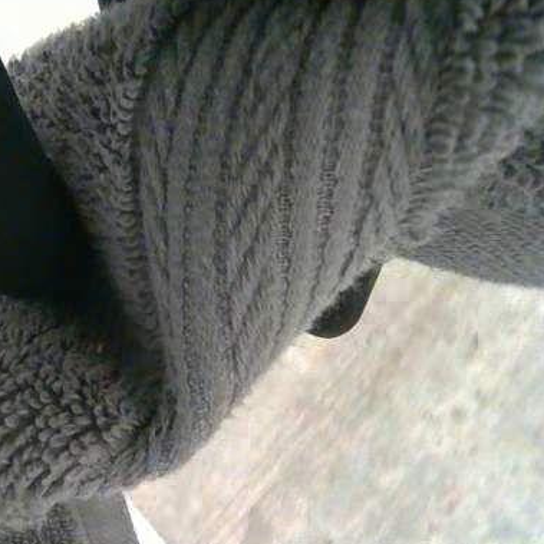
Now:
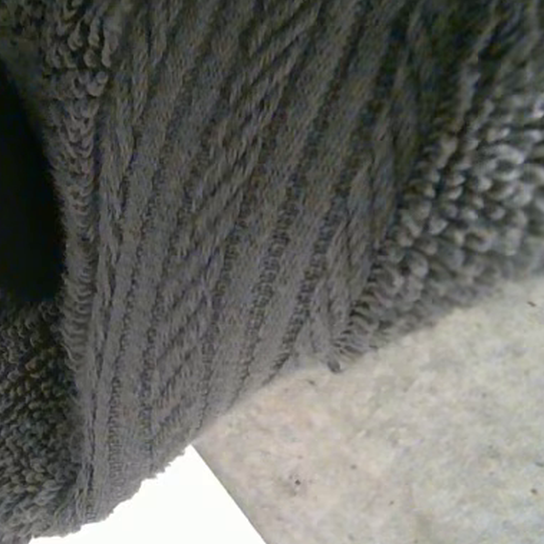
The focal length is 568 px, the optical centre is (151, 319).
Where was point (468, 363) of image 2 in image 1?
[534, 531]
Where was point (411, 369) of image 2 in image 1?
[471, 540]
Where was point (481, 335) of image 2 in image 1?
[541, 498]
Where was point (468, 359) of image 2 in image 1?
[533, 526]
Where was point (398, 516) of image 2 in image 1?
out of view
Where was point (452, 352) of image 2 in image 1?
[513, 519]
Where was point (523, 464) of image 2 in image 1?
out of view
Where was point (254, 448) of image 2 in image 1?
out of view
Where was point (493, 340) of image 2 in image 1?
out of view
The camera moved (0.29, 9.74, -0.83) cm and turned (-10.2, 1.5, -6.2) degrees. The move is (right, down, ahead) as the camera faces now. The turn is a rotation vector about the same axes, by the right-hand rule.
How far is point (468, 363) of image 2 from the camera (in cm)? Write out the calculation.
Same point in image 1: (534, 531)
Lens distortion: too large to triangulate
Depth ≈ 59.3 cm
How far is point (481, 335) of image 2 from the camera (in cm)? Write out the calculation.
Same point in image 1: (541, 498)
Lens distortion: too large to triangulate
Depth ≈ 59.0 cm
